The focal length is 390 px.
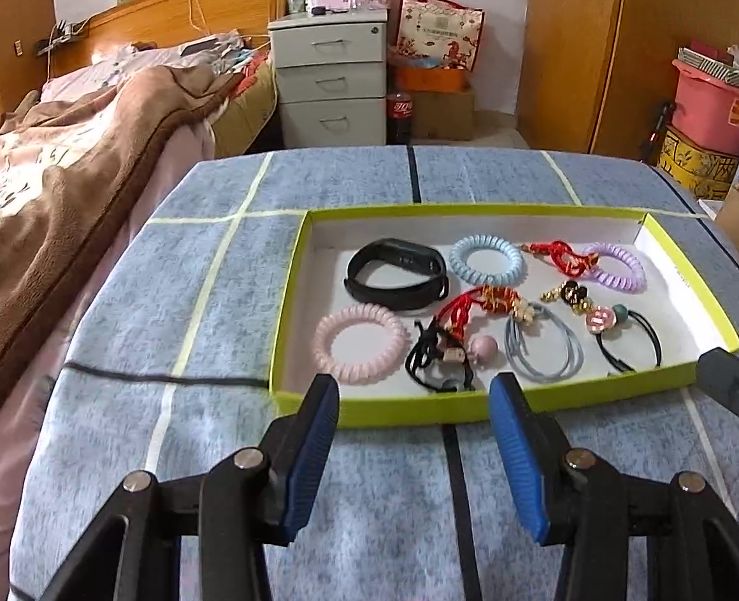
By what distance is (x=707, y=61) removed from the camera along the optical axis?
563 mm

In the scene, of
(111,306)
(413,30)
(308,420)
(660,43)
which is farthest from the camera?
(413,30)

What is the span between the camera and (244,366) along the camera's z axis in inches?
8.63

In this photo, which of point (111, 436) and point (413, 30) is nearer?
point (111, 436)

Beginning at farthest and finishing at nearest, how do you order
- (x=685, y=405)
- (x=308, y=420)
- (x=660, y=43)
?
(x=660, y=43), (x=685, y=405), (x=308, y=420)

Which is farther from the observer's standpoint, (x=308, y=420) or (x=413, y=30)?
(x=413, y=30)

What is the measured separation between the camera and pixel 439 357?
0.663ft

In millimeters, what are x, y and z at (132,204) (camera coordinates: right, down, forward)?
(-402, -154, 558)

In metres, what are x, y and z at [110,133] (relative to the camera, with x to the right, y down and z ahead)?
(-0.607, -0.366, 0.695)

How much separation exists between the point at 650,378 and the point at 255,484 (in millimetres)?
196

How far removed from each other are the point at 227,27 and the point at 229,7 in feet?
0.307

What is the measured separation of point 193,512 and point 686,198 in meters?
0.511

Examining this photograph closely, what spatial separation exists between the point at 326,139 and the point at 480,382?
4.388 ft

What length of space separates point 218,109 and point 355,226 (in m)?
0.895

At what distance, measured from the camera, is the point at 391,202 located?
33.1 cm

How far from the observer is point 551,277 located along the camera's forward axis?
25.6 cm

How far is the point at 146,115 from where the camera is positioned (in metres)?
0.635

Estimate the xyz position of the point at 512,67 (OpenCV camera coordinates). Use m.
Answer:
(0.639, -1.080, 1.491)

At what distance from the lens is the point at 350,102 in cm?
125.3

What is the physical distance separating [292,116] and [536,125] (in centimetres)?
97.2

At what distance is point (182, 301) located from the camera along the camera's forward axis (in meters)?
0.257

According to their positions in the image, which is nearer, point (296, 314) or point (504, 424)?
point (504, 424)

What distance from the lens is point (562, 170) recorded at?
0.366 m
